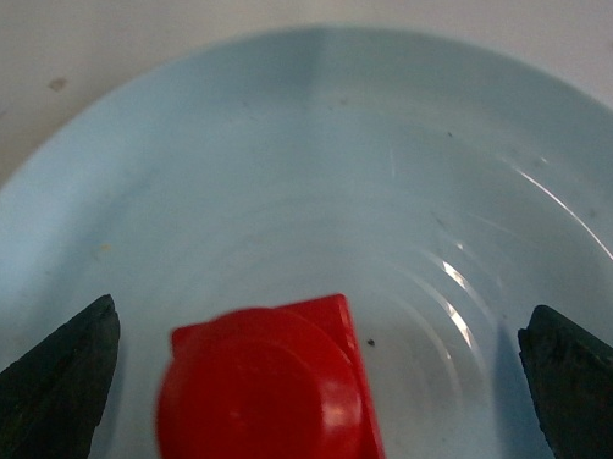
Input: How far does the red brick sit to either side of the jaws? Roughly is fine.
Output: Left by 10 millimetres
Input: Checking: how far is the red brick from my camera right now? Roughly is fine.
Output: 68 millimetres
